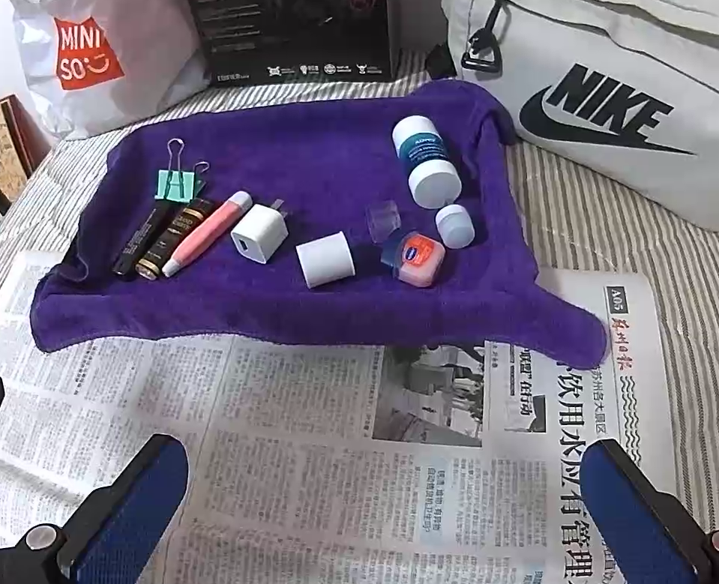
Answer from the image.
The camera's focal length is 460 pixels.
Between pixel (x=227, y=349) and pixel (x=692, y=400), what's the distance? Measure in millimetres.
About 300 mm
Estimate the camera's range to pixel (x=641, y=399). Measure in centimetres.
About 22.9 cm
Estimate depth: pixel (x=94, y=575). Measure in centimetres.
About 6.2 cm
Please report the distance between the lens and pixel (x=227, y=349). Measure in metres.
About 0.288 m
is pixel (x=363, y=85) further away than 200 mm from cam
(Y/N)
Y
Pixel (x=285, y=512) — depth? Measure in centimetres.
About 22.3 cm
